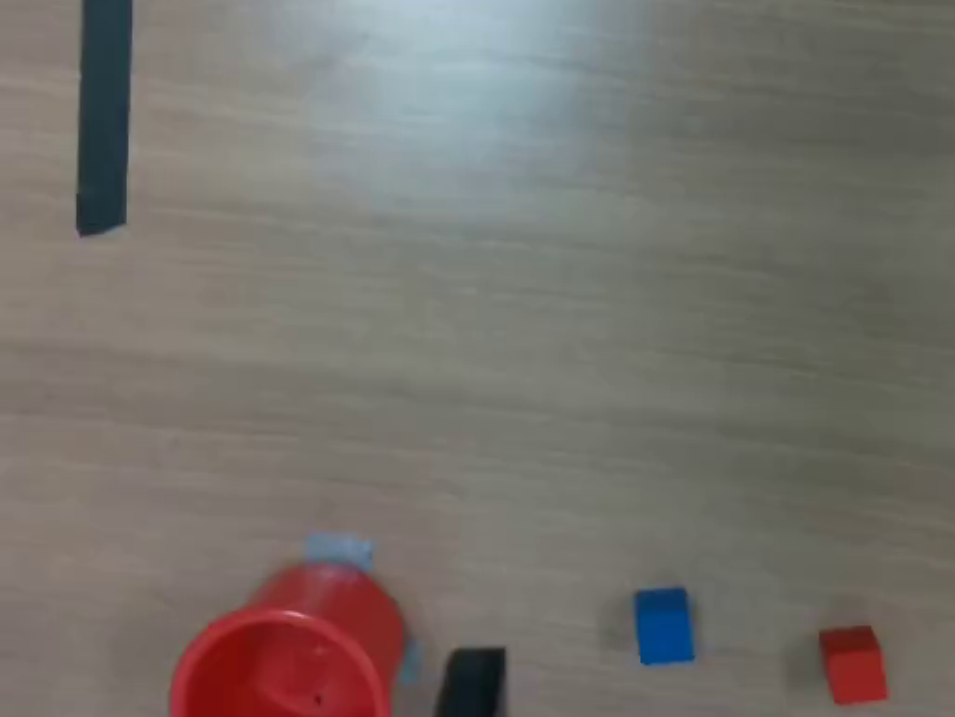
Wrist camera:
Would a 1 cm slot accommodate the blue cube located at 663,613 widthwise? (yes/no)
No
